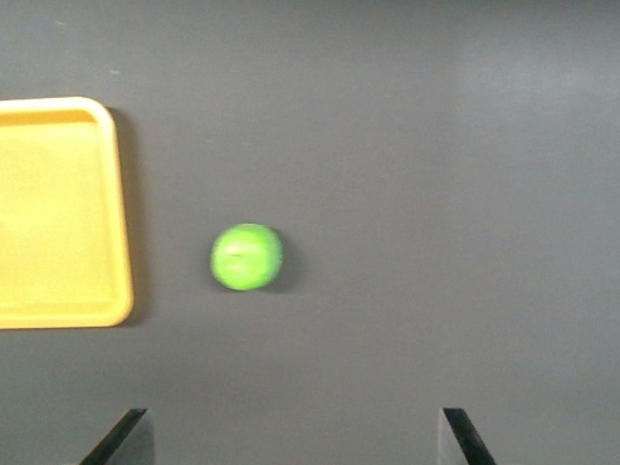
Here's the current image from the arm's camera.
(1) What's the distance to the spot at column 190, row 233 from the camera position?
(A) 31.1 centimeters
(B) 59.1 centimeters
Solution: (B)
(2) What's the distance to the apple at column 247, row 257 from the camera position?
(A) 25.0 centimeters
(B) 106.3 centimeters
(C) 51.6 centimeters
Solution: (C)
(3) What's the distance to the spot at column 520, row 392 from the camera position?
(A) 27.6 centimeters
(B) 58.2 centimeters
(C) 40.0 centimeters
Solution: (B)
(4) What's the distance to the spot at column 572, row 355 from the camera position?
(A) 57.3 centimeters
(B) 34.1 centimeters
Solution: (A)
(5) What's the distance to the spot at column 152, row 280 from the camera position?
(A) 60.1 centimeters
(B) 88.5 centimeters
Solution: (A)
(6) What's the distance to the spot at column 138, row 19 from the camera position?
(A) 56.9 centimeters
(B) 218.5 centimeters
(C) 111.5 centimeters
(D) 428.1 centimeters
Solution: (A)
